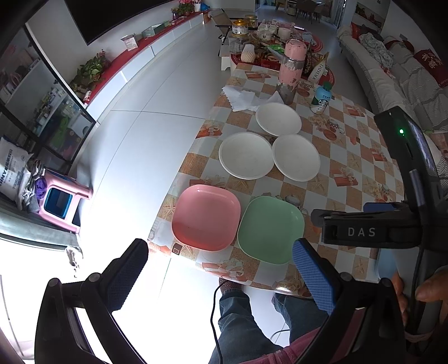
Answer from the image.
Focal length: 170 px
Planning a pinch grasp on the pink plate: how wide is it? Answer: 143 mm
Roughly how far is the pink plate at pixel (x=206, y=219) from the white bowl at pixel (x=245, y=153) in the actual scene? Answer: 197 mm
